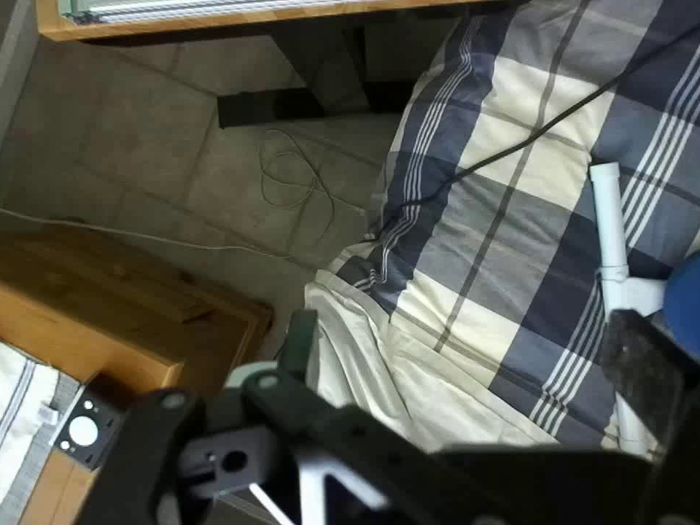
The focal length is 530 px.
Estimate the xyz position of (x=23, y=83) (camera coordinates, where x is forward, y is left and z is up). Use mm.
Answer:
(1434, 859, 472)

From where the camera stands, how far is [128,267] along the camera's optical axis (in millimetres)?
1273

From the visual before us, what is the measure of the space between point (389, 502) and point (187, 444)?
4.3 cm

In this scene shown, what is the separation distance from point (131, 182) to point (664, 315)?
4.168 feet

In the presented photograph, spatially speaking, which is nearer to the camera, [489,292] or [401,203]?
[489,292]

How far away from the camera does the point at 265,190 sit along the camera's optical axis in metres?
1.379

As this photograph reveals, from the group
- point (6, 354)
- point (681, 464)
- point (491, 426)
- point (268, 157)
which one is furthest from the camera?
point (268, 157)

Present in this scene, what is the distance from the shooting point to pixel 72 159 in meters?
1.438

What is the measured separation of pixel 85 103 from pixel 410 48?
2.810ft

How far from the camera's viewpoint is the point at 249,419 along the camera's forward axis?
11.0cm

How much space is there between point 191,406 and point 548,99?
663mm

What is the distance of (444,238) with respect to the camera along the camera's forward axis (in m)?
0.703

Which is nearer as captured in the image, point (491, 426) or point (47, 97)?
point (491, 426)

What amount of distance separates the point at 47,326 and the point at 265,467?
78.4 centimetres

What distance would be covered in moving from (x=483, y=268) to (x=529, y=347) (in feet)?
0.367

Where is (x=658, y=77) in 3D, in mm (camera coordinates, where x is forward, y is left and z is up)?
(621, -363, 217)

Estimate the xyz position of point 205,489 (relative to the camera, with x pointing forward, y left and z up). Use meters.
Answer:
(0.112, 0.030, -0.047)

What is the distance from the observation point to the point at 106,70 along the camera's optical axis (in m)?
1.411

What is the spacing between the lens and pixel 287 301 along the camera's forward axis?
1.395 m

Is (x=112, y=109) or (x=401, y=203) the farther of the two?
(x=112, y=109)

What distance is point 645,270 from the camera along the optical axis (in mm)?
634

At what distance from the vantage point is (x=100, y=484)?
0.283ft

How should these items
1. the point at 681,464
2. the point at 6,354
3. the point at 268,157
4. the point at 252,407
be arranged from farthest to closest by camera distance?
the point at 268,157 > the point at 6,354 > the point at 252,407 > the point at 681,464
